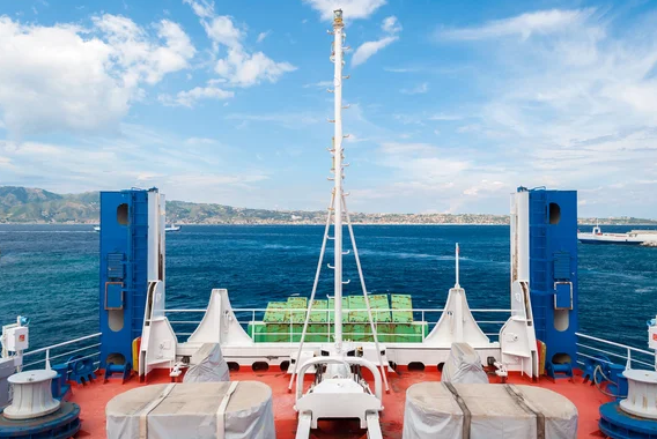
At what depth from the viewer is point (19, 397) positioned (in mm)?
7646

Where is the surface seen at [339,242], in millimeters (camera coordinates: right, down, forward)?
(227, 463, 9468)

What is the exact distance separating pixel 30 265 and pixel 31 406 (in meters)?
85.3

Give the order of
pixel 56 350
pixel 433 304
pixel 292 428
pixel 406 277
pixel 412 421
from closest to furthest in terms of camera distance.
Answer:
1. pixel 412 421
2. pixel 292 428
3. pixel 56 350
4. pixel 433 304
5. pixel 406 277

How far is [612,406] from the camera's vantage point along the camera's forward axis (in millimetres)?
8168

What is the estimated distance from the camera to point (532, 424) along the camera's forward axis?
20.0ft

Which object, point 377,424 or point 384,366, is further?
point 384,366

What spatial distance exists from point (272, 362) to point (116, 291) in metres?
4.40

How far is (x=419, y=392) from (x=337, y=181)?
14.5 feet

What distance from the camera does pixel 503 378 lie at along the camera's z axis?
36.2 ft

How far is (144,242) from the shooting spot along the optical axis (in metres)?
12.2

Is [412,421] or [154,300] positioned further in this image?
[154,300]

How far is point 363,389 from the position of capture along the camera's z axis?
8098mm

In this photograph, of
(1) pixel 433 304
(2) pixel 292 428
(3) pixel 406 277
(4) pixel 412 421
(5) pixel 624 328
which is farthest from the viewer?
(3) pixel 406 277

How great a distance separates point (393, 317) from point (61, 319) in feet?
111

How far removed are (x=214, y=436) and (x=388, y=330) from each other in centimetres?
1186

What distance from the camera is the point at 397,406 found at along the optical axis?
9.64 metres

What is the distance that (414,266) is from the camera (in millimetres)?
77353

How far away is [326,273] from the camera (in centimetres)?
7248

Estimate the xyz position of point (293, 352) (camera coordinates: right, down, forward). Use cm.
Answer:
(-91, 346, 1198)

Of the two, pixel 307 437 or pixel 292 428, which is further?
pixel 292 428

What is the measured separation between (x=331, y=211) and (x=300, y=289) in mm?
45884

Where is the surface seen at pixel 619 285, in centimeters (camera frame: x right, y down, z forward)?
(3711, 849, 5847)
